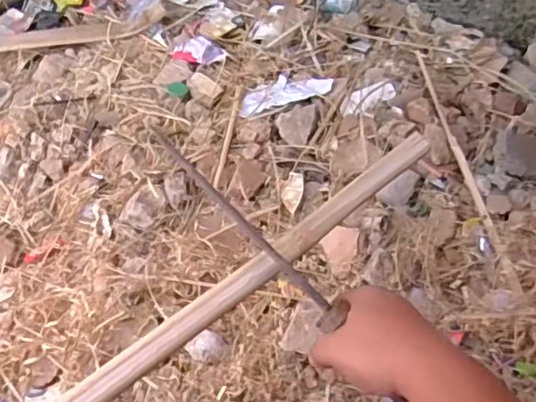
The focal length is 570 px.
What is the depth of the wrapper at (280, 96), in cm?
111.5
